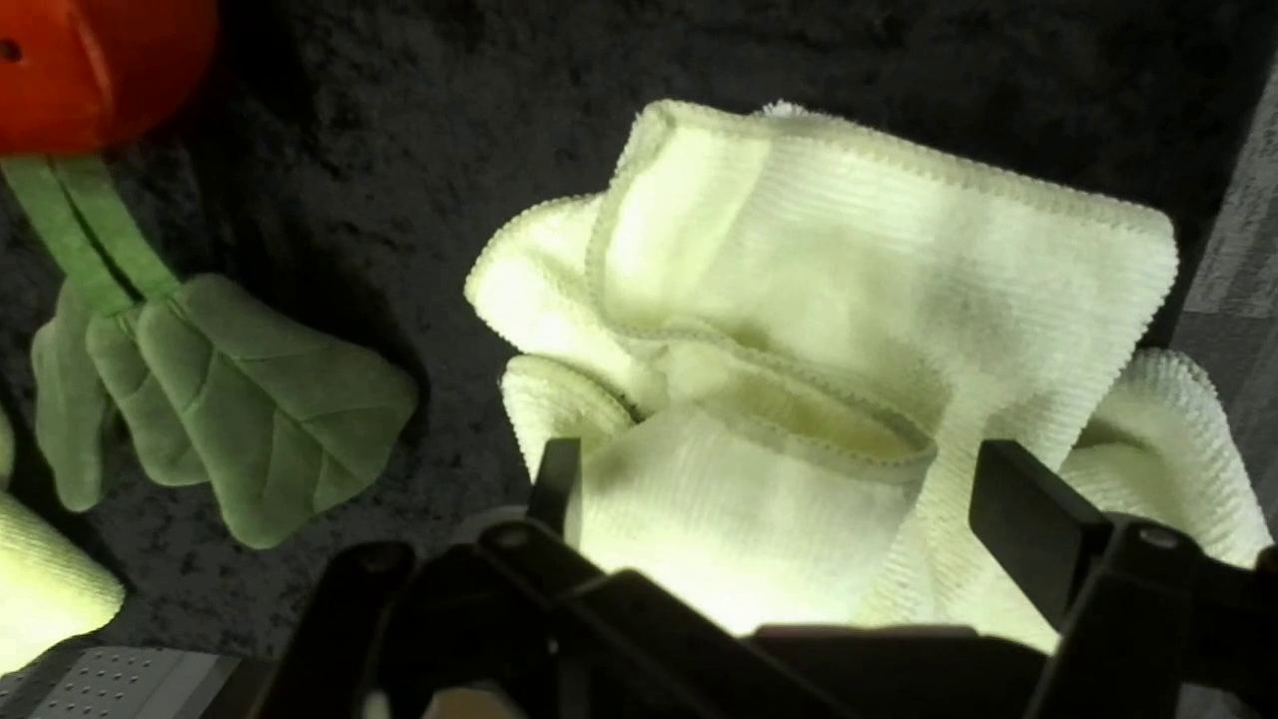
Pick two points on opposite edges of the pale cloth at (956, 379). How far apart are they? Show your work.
Physical span ≈ 17.7 cm
Opposite edges: (519, 354), (1215, 394)
Apparent span = sqrt((1215 - 519)^2 + (394 - 354)^2) = 697 px
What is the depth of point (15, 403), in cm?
27.5
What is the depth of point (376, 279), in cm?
22.1
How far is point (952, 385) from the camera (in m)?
0.16
